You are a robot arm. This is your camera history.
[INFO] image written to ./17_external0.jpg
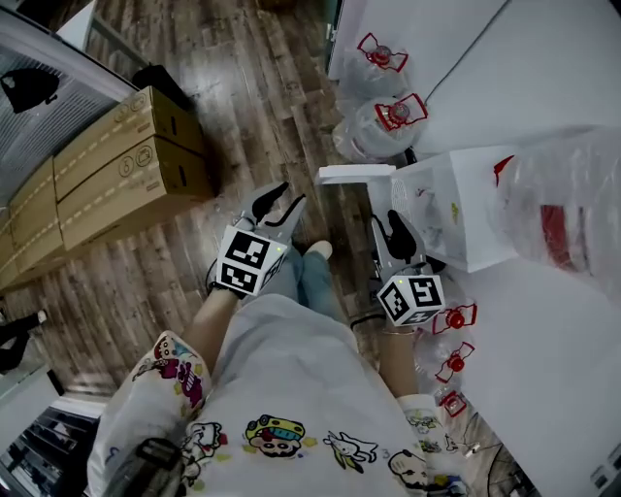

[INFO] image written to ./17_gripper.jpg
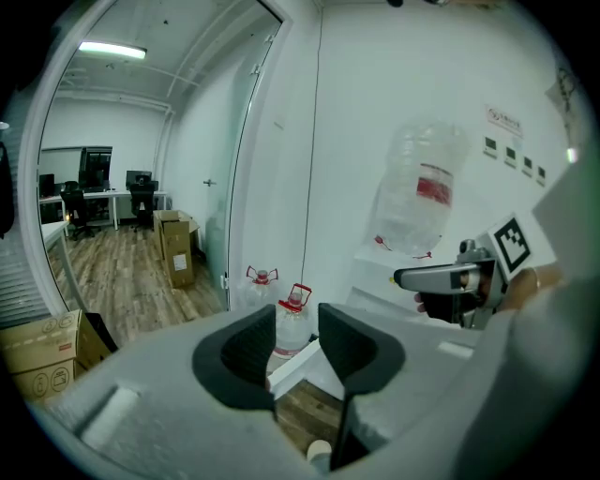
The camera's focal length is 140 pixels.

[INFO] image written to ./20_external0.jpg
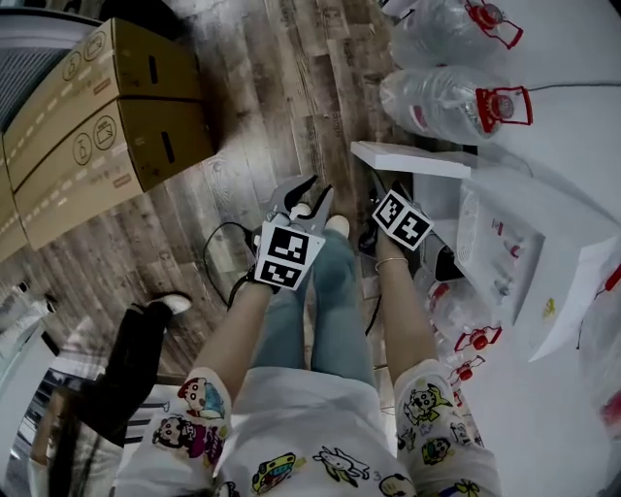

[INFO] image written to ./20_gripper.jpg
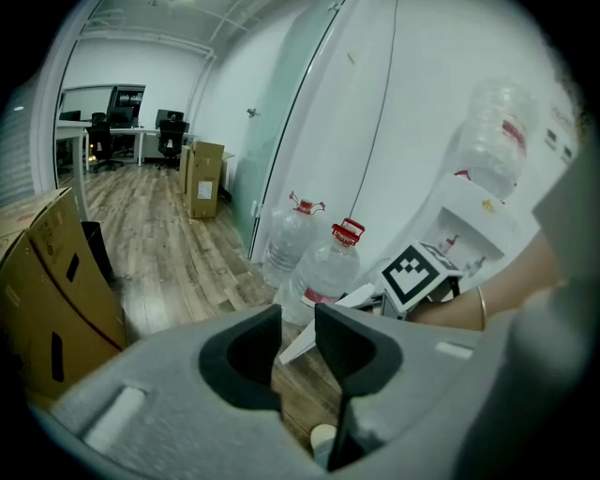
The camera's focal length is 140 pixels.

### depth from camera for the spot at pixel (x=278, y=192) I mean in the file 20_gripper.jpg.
Around 74.4 centimetres.

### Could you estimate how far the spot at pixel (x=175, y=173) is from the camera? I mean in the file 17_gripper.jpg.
Its depth is about 221.1 centimetres.

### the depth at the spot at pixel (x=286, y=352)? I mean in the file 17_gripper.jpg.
I'd say 62.7 centimetres.

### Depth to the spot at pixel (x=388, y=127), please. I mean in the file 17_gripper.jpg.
I'd estimate 50.7 centimetres.

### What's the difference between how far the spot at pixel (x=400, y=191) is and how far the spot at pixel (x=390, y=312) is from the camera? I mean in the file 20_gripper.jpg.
41.5 centimetres.

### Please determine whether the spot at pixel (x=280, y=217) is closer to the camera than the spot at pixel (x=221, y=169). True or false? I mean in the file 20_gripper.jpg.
true

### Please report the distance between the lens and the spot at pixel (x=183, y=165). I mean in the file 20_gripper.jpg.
About 142.9 centimetres.

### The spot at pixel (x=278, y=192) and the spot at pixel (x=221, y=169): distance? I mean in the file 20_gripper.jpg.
Close to 155.7 centimetres.

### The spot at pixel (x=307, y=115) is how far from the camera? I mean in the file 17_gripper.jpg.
Somewhere near 70.9 centimetres.

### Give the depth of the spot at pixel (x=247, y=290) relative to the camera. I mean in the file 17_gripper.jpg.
Close to 79.8 centimetres.

